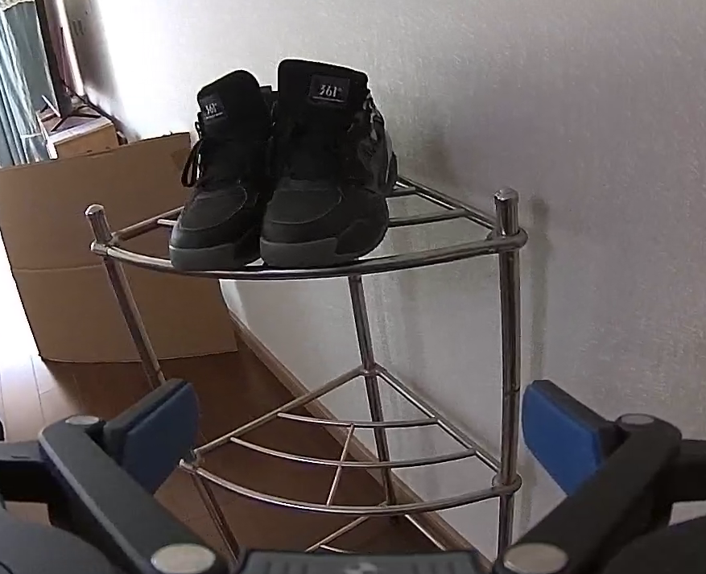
> Tell me the distance from the viewpoint to the spot at (65,486).
Looks like 2.9 inches.
> What depth would a depth sensor at the camera report for the cardboard box seen at (77,302)?
About 72.0 inches.
> the spot at (277,141) vs the spot at (665,329), which is further away
I think the spot at (277,141).
> If I'm looking through this camera, how far away is the spot at (74,84)?
It's about 124.2 inches away.
